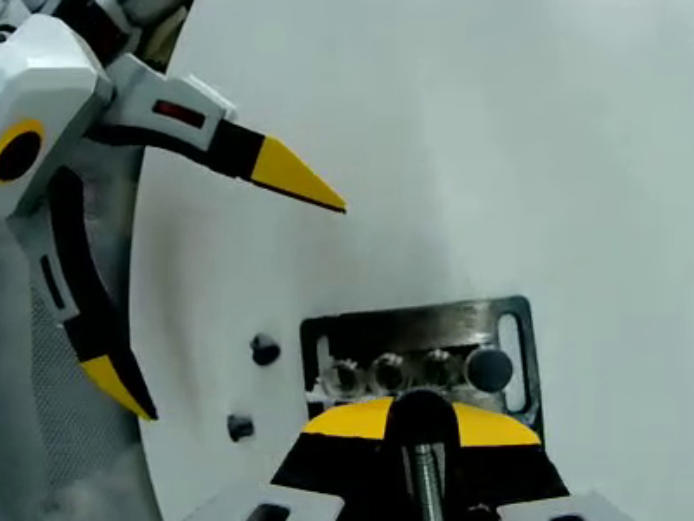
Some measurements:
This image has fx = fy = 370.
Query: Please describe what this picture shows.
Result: The picture shows two robotic grippers with yellow and black fingers over a pale work surface, where a dark rack holds several round items and two small dark pieces lie beside it.
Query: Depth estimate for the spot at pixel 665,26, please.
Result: about 7.9 inches
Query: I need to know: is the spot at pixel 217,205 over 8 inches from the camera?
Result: yes
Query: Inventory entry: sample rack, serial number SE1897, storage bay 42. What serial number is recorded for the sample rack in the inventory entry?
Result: The recorded serial number is SE1897.
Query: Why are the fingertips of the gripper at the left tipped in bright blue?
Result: The fingertips of the gripper at the left are not blue; they are yellow with black.
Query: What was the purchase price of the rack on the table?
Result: The purchase price of the rack cannot be determined from the photo.
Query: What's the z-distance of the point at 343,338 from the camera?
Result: about 7.0 inches
